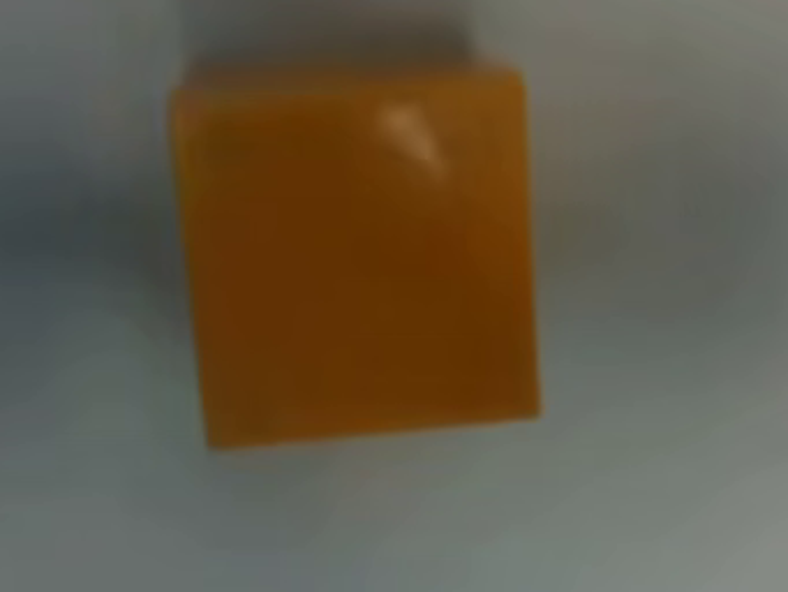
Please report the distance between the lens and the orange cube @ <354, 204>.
0.172m

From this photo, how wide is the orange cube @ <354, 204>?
0.042m

